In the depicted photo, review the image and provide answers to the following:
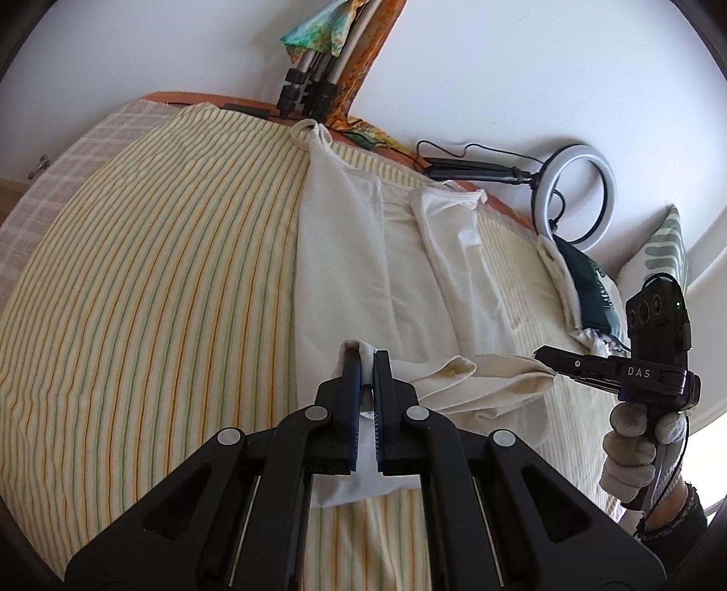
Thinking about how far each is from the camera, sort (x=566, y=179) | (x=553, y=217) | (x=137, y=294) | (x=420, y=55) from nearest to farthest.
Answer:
(x=137, y=294) < (x=420, y=55) < (x=566, y=179) < (x=553, y=217)

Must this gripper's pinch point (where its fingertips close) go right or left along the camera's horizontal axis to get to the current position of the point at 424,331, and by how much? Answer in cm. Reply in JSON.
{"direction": "right", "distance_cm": 4.5}

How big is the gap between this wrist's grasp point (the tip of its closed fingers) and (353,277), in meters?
0.085

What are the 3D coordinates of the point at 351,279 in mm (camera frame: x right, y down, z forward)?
(-10, -6, 201)

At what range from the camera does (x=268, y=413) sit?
0.427 feet

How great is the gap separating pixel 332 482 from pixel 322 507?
20mm

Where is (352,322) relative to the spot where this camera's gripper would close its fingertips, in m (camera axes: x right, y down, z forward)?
(-0.007, -0.012, 0.050)

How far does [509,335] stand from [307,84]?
40.0 cm

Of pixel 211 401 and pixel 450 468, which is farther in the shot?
pixel 211 401

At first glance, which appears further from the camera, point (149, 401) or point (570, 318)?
point (570, 318)

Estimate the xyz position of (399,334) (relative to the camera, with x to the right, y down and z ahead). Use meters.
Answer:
(0.024, 0.032, 0.191)

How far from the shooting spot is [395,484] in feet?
0.406

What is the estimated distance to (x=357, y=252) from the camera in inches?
8.63

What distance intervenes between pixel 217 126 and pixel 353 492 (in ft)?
1.210

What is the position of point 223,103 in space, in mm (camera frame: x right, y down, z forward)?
(-215, -282, 318)

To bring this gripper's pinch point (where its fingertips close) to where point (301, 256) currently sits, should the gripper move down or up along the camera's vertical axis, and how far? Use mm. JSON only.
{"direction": "up", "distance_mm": 57}

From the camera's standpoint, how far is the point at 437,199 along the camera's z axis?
295 millimetres

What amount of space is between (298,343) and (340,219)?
0.397 ft

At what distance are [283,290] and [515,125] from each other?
47.4cm

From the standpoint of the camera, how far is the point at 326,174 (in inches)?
10.21

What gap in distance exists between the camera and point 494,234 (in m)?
0.374

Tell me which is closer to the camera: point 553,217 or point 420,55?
point 420,55

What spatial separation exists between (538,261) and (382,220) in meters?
0.311

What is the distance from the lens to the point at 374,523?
0.110 metres

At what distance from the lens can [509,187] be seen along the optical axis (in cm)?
48.2

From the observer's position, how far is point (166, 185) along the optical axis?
18.5 centimetres

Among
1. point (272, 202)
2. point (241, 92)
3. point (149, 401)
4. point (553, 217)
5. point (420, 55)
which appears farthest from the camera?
point (553, 217)
